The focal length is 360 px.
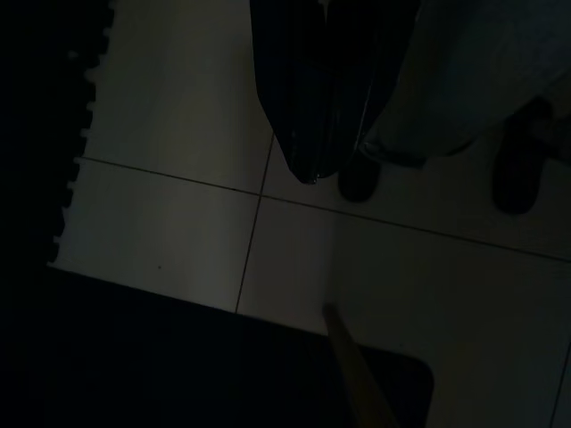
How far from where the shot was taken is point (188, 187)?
0.737 m

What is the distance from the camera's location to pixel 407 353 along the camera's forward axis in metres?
0.681

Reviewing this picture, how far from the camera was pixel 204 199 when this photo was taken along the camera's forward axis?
73.1 cm

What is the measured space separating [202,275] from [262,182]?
0.775ft

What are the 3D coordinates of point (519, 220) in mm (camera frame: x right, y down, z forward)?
(427, 3, 649)

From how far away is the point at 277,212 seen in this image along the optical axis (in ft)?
2.325

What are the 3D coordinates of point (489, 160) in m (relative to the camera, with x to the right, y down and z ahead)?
(0.374, -0.109, 0.655)

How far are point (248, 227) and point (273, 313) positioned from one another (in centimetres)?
18.3

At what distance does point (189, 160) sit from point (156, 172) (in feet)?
0.263

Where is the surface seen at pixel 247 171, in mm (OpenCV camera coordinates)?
(-87, -97, 716)

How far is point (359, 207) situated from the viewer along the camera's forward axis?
68.5 centimetres

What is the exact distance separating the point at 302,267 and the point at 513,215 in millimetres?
408

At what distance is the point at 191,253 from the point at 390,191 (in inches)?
16.81

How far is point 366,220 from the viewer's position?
0.683 m

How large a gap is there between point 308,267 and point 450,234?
0.912 feet

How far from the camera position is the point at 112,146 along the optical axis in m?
0.765

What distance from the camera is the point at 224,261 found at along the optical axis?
0.728 meters

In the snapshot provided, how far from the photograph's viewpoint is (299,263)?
0.705 meters
